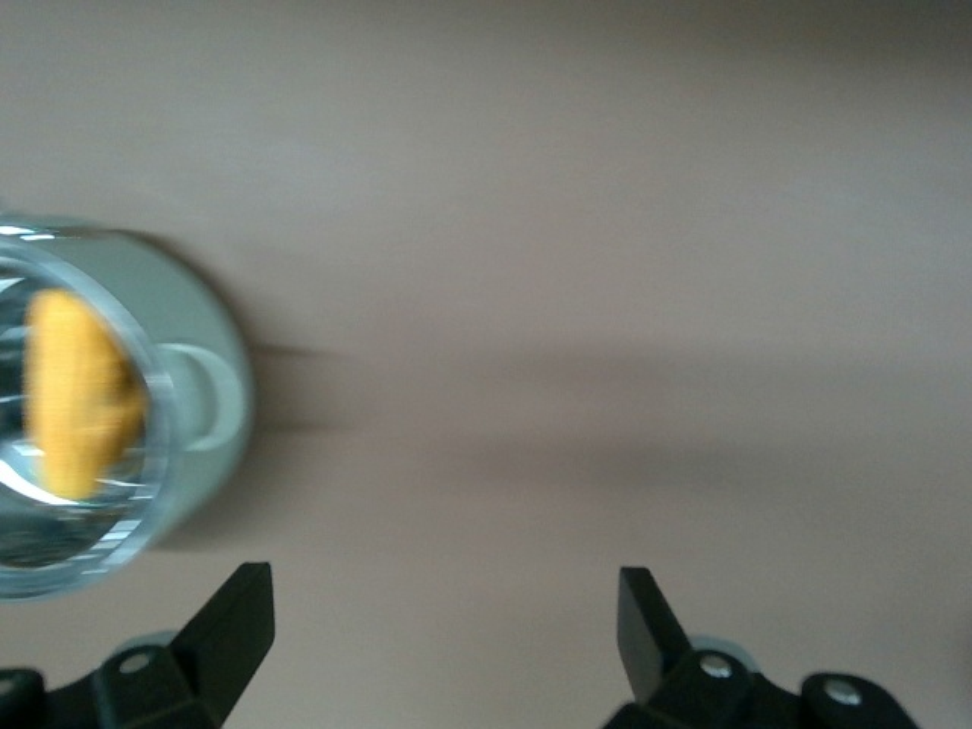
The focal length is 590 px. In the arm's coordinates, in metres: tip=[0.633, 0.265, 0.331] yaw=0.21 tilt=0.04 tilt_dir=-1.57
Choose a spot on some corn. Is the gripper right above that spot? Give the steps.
Corn: pixel (85, 406)
Spot straight below the gripper: (476, 375)
Offset right in the picture ≈ -0.283 m
Offset up in the picture ≈ -0.007 m
Picture right, in the arm's axes = (cos(yaw), sin(yaw)) = (cos(0.21), sin(0.21)) = (0.978, 0.208)
Picture up, in the arm's axes = (-sin(yaw), cos(yaw)) = (-0.208, 0.978)
Move = offset right × picture right + offset up × picture up = -0.283 × (0.978, 0.208) + (-0.007) × (-0.208, 0.978) = (-0.275, -0.066) m
New position = tip + move = (0.633, 0.265) + (-0.275, -0.066) = (0.358, 0.199) m
Length of the move = √((-0.275)² + (-0.066)²) = 0.283 m
Lined up (within 0.02 m)? 0.283 ≥ 0.02, so no
